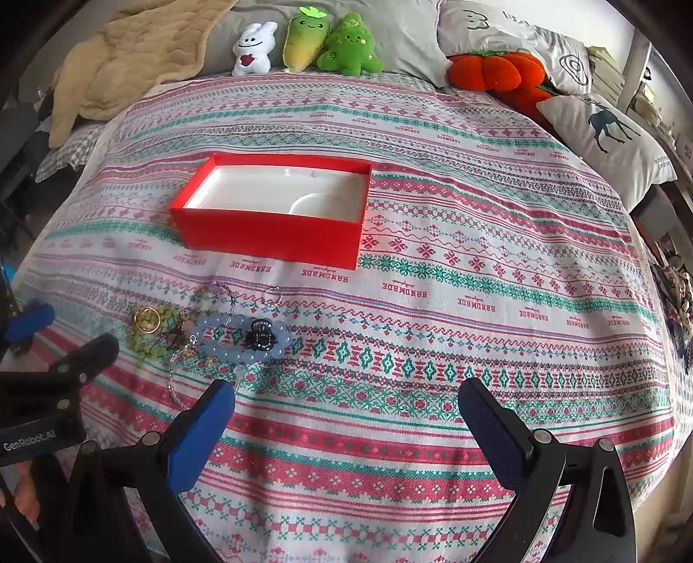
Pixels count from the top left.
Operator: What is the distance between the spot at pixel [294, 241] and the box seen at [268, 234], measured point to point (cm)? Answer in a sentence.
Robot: The Euclidean distance from the spot at pixel [294, 241] to the box seen at [268, 234] measures 2.3 cm.
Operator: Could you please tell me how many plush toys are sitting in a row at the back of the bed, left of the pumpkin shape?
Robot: Three plush toys.
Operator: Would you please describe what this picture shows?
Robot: A gripper with dark jaws is held over a bed with a patterned cover, on which there are an open red box with a white inside, a small pile of bracelets and other accessories, and some plush toys and pillows at the back.
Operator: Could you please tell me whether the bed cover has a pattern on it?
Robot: Yes, the bed cover has a pattern on it.
